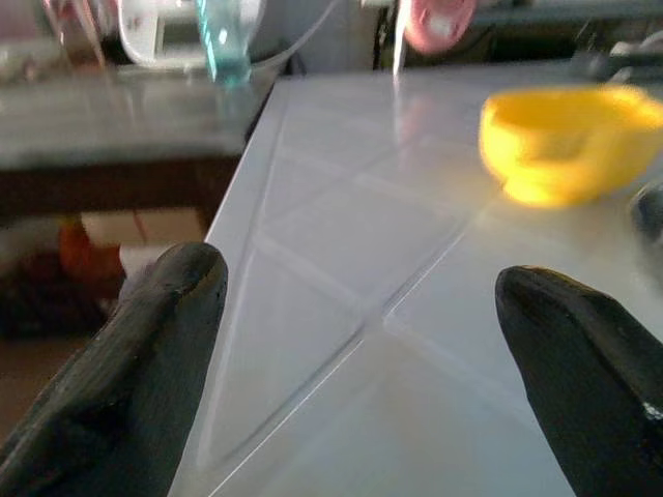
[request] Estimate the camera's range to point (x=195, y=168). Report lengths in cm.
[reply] That's 46.9 cm.
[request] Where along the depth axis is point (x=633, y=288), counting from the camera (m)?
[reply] It's about 0.199 m away.
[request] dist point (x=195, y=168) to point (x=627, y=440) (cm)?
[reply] About 46.8 cm.
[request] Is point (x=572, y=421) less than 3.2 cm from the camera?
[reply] No
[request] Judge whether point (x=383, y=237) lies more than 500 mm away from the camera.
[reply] No
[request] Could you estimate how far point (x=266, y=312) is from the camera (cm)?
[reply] 20.1 cm or so.
